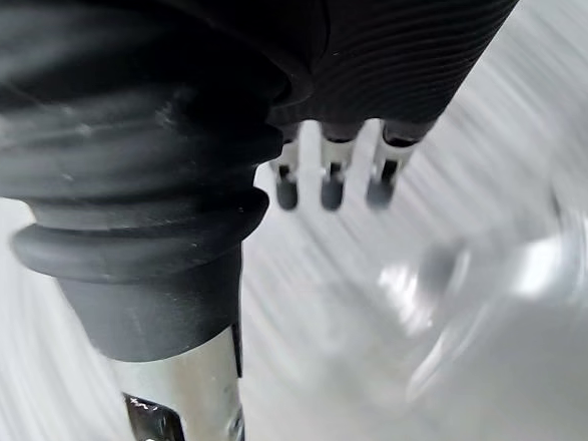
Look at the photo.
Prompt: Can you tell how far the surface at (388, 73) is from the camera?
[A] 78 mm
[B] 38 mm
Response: A

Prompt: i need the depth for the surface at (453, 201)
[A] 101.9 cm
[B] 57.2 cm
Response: B

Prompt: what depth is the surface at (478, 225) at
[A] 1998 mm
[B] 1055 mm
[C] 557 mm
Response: C

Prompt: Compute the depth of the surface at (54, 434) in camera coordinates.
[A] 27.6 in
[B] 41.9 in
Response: A

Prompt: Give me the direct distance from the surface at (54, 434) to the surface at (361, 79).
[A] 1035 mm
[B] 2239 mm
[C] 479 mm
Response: A

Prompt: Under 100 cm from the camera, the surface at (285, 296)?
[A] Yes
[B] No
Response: A

